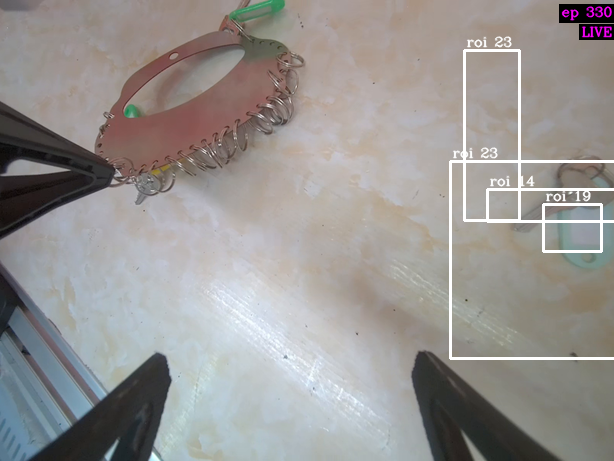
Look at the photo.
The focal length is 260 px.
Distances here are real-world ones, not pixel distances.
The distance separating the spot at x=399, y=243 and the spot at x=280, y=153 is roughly 0.109 metres.
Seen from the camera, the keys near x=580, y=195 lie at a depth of 0.156 metres.
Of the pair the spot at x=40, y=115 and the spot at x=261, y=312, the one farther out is the spot at x=40, y=115.
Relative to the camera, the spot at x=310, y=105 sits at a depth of 0.203 metres.
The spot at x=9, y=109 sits 0.113 metres from the camera.
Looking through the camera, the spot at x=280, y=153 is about 0.205 metres away.
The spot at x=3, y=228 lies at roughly 0.119 metres from the camera.
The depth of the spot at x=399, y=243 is 0.179 metres.
